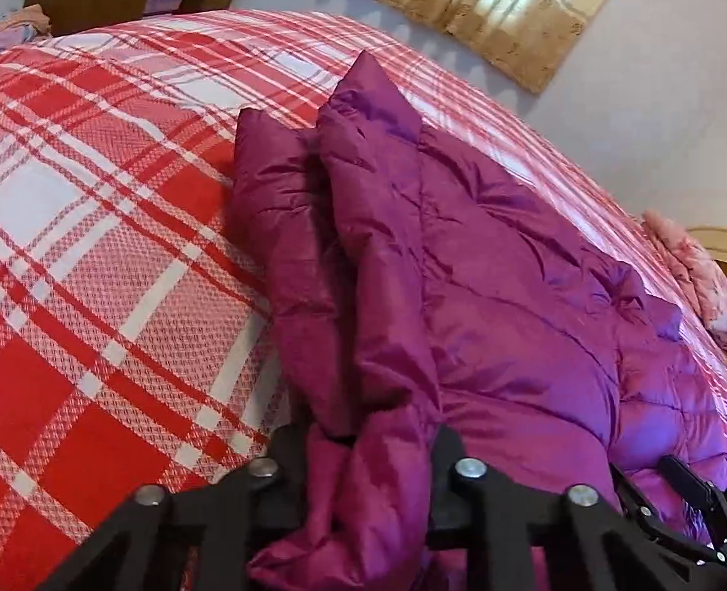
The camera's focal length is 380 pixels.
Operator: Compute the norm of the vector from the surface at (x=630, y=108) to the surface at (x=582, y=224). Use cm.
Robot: about 184.5 centimeters
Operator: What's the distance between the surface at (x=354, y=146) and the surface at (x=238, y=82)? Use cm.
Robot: about 18.3 centimeters
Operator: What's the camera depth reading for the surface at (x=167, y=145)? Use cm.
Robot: about 16.2 centimeters
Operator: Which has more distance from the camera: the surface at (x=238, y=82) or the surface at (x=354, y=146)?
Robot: the surface at (x=238, y=82)
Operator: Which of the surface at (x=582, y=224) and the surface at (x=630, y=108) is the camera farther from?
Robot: the surface at (x=630, y=108)
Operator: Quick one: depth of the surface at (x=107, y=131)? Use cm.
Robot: about 14.4 centimeters
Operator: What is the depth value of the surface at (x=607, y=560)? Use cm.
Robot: about 4.5 centimeters
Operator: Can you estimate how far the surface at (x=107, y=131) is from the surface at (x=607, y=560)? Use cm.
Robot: about 23.7 centimeters
